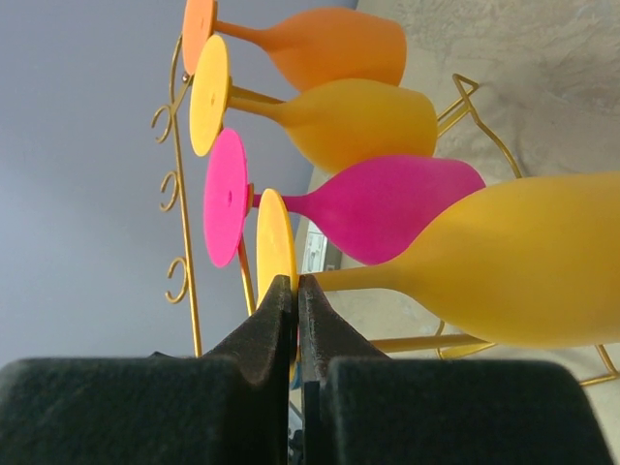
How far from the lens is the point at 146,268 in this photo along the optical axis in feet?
2.223

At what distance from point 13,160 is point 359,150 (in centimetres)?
49.2

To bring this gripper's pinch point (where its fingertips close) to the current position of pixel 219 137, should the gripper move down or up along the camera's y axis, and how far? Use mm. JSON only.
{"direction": "up", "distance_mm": 72}

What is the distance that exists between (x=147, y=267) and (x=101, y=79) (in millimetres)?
289

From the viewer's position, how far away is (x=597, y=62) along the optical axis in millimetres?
405

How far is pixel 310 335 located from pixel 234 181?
147 millimetres

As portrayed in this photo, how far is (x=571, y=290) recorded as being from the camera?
0.154 metres

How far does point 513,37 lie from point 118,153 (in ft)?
1.755

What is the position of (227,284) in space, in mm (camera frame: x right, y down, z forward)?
(-152, 95, 764)

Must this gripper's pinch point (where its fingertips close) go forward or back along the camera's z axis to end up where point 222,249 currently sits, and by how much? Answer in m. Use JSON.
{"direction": "forward", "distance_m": 0.083}

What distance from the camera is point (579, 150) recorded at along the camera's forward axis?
40.9 cm

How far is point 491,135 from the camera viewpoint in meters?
0.465

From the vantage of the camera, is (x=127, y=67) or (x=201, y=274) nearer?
(x=127, y=67)

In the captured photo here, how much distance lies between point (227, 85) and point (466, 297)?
0.176 m

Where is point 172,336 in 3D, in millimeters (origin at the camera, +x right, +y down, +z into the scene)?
(-244, 185, 737)

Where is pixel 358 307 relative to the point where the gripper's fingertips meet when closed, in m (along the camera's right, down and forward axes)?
(0.077, 0.094, 0.474)

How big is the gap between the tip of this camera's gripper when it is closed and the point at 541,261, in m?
0.089

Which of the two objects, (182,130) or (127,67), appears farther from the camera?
(182,130)

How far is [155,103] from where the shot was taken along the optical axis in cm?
61.5

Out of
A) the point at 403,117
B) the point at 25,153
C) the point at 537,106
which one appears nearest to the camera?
the point at 403,117

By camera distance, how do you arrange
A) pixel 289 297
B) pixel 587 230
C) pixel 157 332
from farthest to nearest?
1. pixel 157 332
2. pixel 587 230
3. pixel 289 297

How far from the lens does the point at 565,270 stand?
0.503 feet

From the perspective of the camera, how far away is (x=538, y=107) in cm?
44.6

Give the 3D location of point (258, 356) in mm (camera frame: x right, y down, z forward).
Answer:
(-10, 23, 78)

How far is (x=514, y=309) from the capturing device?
0.158m

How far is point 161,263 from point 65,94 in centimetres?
28.3

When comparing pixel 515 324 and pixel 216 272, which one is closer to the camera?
pixel 515 324
